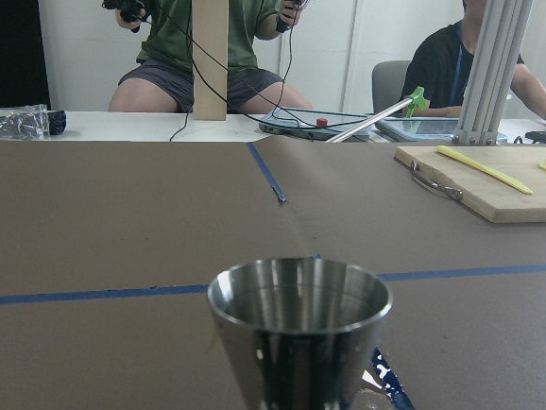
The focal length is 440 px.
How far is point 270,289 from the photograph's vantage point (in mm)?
184

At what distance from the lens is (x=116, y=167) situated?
21.86 inches

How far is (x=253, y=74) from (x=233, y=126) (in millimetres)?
435

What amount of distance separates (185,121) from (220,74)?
16.5 cm

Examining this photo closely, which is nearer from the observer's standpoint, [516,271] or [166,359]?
[166,359]

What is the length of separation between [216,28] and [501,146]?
2.623 ft

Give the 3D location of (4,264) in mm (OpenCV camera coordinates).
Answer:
(-209, 47, 336)

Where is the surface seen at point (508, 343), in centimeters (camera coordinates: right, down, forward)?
(15.6, 9.2, 29.2)

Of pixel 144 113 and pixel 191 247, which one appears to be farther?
pixel 144 113

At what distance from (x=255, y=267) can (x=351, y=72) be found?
2.67 metres

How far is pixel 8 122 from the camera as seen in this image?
86.3cm

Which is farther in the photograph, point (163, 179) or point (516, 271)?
point (163, 179)

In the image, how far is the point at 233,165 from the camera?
594 mm

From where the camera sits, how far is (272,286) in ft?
0.61

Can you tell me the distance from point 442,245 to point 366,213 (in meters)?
0.09

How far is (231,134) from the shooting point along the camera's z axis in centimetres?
113.7

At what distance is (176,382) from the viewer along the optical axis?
0.24 meters

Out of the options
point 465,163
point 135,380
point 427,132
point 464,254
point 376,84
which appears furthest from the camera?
point 376,84

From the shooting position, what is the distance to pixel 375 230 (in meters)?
0.44

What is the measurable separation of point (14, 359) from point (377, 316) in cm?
21.3

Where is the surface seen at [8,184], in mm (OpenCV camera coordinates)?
(-293, -23, 481)

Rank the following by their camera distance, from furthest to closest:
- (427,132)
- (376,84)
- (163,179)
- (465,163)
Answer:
(376,84)
(427,132)
(465,163)
(163,179)

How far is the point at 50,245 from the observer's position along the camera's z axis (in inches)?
14.47
